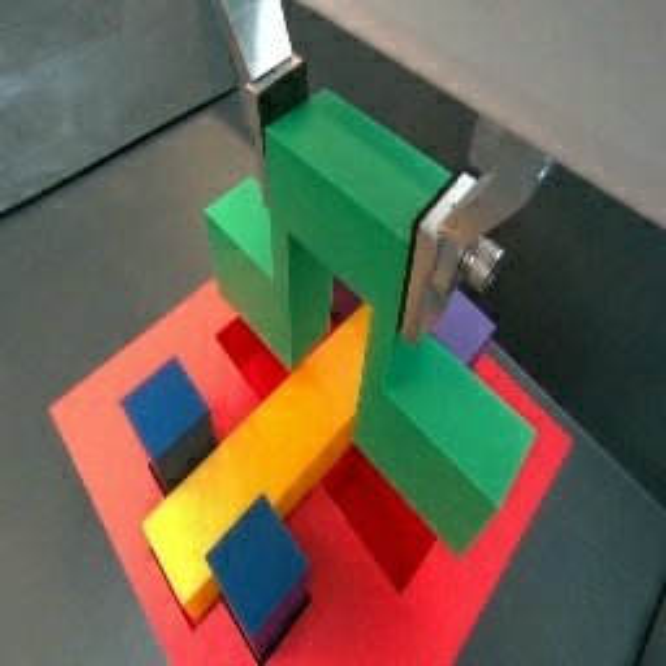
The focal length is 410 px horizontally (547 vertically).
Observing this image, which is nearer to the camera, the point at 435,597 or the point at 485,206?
the point at 485,206

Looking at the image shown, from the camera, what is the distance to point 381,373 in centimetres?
14.6

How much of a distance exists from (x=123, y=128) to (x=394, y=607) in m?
0.43

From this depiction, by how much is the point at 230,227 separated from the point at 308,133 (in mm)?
70

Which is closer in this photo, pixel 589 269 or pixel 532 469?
pixel 532 469

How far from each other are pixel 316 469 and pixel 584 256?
21.9cm

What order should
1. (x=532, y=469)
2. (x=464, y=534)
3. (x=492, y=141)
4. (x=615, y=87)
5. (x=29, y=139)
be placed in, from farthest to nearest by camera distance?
(x=29, y=139), (x=532, y=469), (x=464, y=534), (x=492, y=141), (x=615, y=87)

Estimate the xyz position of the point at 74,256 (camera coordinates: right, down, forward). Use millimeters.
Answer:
(-227, -52, 363)

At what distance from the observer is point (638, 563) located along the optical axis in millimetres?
278

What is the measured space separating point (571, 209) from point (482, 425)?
19.8 centimetres

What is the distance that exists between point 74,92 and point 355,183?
412mm

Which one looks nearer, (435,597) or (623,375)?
(435,597)

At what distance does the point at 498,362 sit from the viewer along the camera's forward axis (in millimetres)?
342

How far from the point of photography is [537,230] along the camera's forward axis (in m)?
0.30

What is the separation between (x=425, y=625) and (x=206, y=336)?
183 millimetres

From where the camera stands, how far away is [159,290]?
13.88 inches

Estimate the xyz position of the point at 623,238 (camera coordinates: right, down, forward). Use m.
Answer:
(0.195, -0.046, 0.263)

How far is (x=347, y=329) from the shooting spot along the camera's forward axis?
0.25 m

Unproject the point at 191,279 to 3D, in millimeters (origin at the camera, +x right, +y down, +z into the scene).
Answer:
(-119, -35, 360)

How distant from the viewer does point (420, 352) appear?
6.25 inches

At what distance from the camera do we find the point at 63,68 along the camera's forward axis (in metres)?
0.40

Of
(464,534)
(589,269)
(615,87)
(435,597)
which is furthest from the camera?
(589,269)

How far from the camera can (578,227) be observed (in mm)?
280
